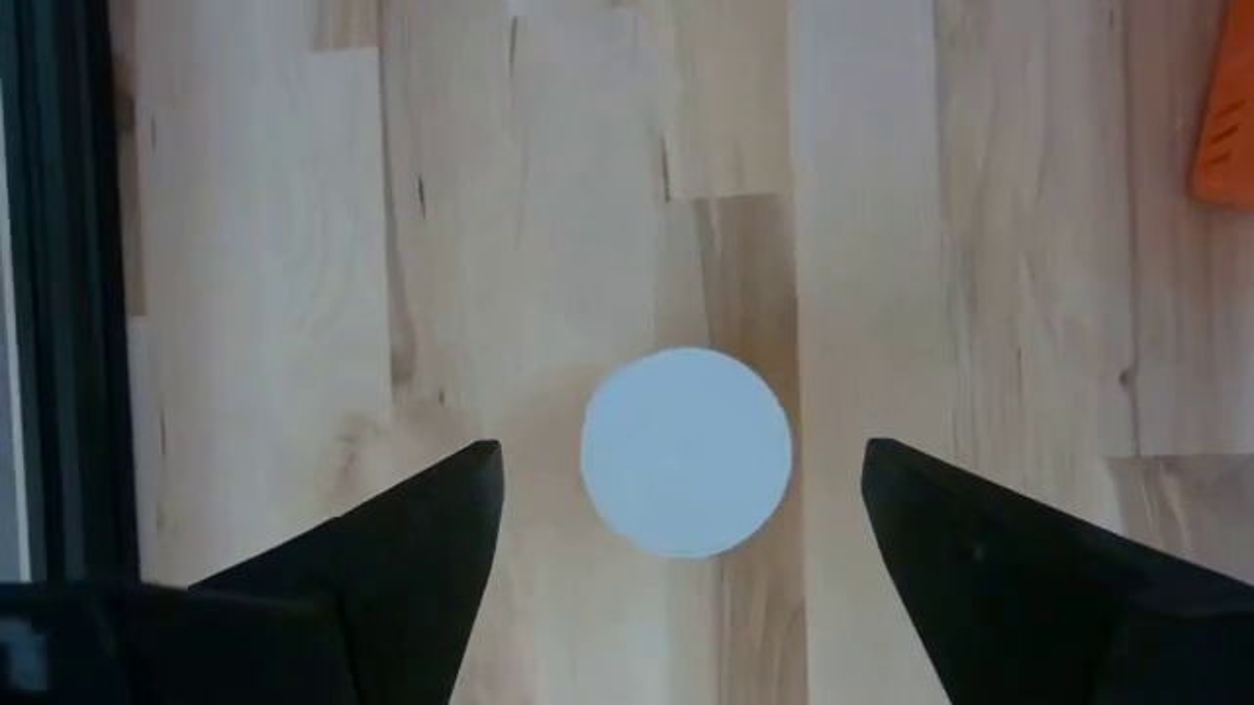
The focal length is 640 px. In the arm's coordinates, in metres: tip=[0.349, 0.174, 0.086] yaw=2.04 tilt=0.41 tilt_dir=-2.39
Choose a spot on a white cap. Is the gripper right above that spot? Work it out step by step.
White cap: at (686, 453)
Where the gripper would land: (694, 454)
Error right in the image: about -0.001 m
Error up in the image: about 0.000 m
Image right, in the arm's axes = (cos(yaw), sin(yaw)) = (cos(2.04), sin(2.04)) = (-0.452, 0.892)
Image up, in the arm's axes = (-sin(yaw), cos(yaw)) = (-0.892, -0.452)
Move = error right * image right + error up * image up = -0.001 * (-0.452, 0.892) + 0.000 * (-0.892, -0.452) = (0.000, -0.001) m
Goal = tip + move = (0.349, 0.174) + (0.000, -0.001) = (0.349, 0.173) m
Length of the move = sqrt(0.000^2 + (-0.001)^2) = 0.001 m
Lined up (within 0.02 m)? 0.001 < 0.02, so yes
